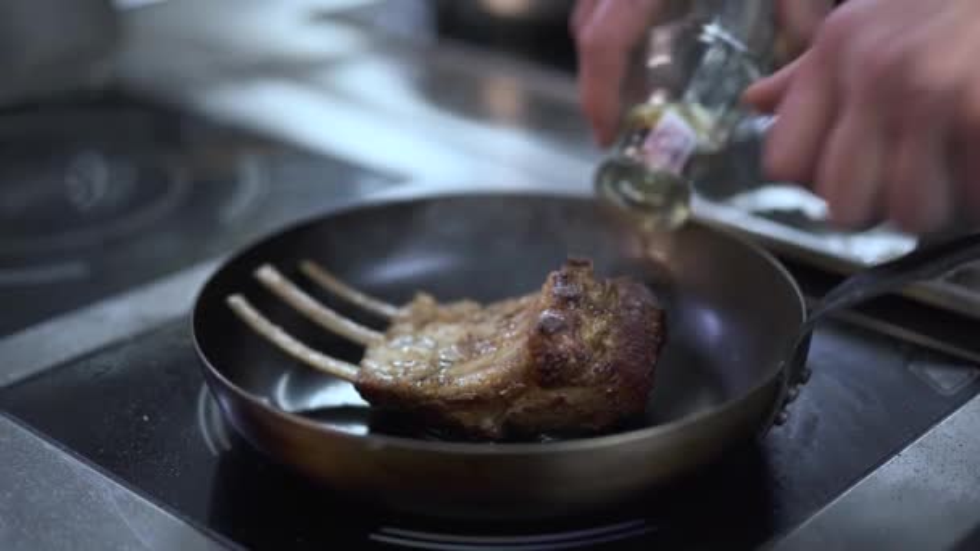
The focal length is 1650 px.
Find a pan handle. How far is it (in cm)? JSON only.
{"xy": [874, 289], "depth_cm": 65.1}
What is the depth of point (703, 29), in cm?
81.9
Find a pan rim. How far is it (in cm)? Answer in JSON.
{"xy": [481, 445], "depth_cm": 61.6}
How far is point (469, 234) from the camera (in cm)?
84.2
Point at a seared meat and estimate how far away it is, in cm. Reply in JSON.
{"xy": [521, 360], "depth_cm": 67.0}
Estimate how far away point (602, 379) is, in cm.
66.7
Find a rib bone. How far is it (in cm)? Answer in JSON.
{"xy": [290, 342], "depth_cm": 73.0}
